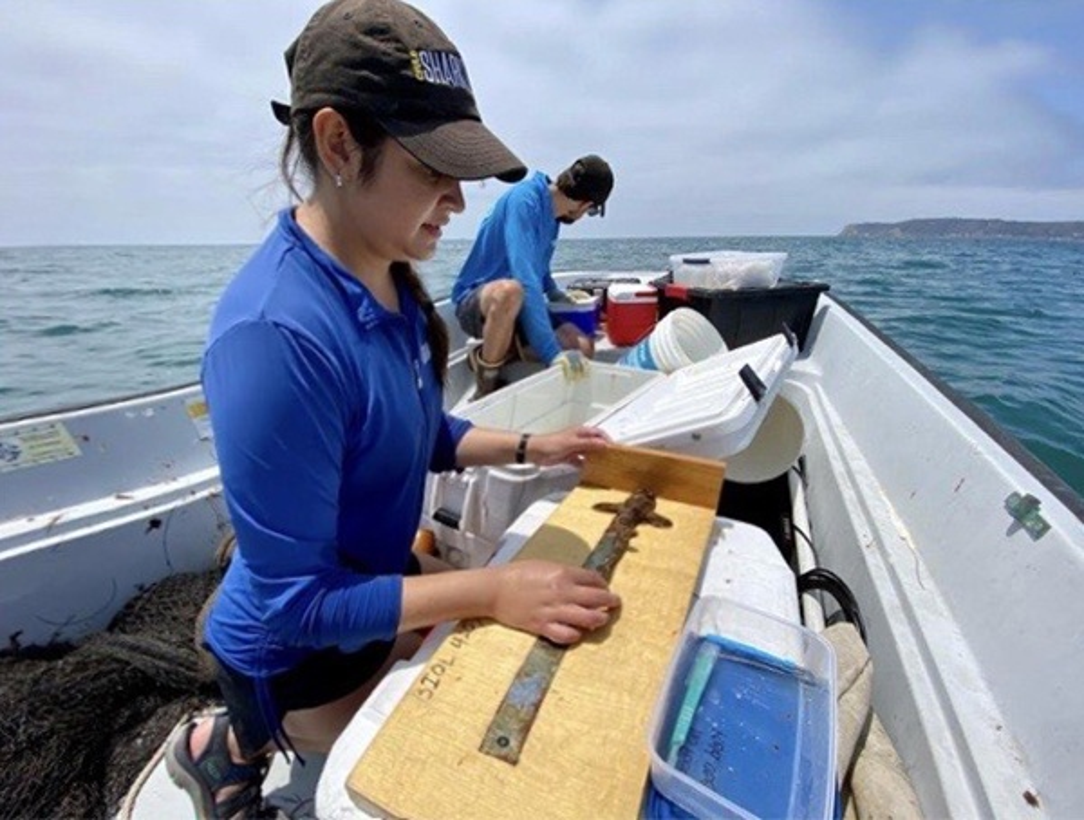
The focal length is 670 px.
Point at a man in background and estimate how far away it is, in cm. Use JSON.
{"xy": [526, 273], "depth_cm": 233.4}
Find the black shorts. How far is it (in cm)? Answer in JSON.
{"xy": [297, 687], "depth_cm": 95.6}
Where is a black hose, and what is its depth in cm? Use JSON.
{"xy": [835, 591], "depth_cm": 120.0}
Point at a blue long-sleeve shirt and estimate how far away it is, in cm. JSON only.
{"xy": [318, 454], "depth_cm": 80.3}
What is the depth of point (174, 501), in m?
1.47
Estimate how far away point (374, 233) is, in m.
0.88
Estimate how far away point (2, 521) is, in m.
1.31
